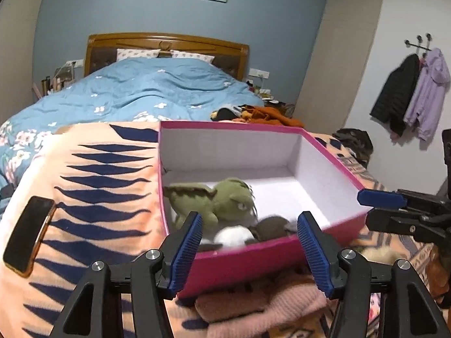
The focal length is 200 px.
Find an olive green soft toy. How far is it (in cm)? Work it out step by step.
Location: (230, 199)
Endpoints: (172, 207), (253, 199)
Size in pixels = √((253 − 172)² + (207 − 199)²) = 81 px
True size ≈ 11.0 cm
Depth = focal length × true size ÷ size in pixels = 200 × 11.0 ÷ 81 = 27.2 cm
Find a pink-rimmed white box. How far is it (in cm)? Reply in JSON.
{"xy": [293, 176], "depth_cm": 44.6}
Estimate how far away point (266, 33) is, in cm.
190.2
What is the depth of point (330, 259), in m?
0.071
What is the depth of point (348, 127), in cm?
178.4
